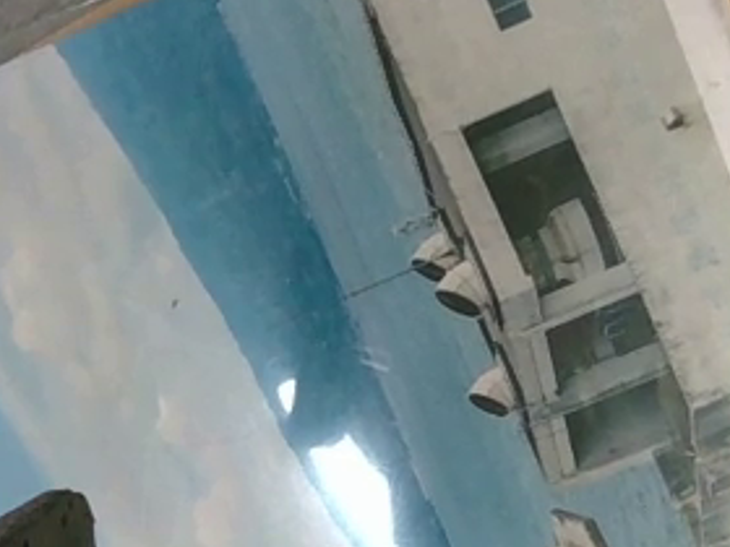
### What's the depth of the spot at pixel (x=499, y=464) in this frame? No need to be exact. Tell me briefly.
Approximately 271 mm.

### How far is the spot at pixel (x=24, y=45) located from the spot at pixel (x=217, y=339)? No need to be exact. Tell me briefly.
Somewhere around 84 mm.

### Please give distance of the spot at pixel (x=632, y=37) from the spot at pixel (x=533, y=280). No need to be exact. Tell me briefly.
Around 60 mm, point to point.

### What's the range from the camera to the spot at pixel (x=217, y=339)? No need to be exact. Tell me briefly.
About 276 mm from the camera.

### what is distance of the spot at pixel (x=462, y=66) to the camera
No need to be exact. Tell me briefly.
It's roughly 267 mm from the lens.

